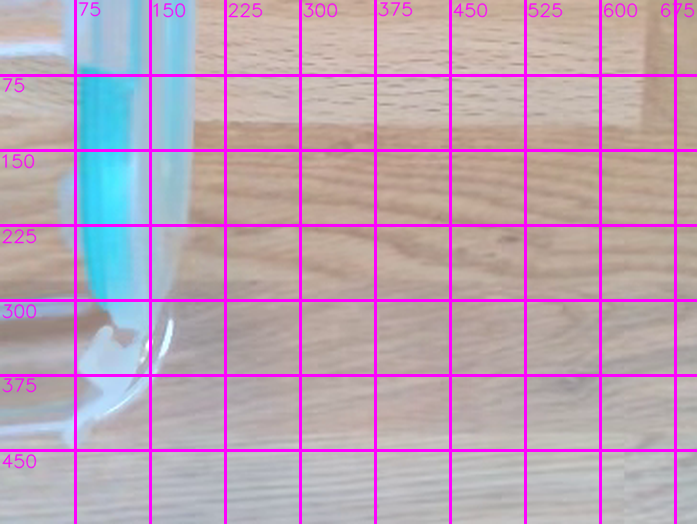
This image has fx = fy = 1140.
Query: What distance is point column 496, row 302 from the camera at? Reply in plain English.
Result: Roughly 14.8 in from the viewpoint.
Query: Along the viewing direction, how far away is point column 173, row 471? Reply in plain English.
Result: Somewhere near 14.9 in.
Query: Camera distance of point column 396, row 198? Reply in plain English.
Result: Close to 14.7 in.
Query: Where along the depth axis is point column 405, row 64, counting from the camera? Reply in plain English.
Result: I'd say 14.5 in.
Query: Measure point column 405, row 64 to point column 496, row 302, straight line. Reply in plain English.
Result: I'd say 3.2 in.
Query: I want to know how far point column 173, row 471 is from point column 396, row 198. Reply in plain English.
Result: It's about 4.6 in.
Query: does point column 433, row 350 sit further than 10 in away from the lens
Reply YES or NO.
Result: YES
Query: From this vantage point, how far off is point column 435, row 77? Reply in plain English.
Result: It's about 14.5 in away.
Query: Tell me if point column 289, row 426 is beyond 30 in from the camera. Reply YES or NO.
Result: NO
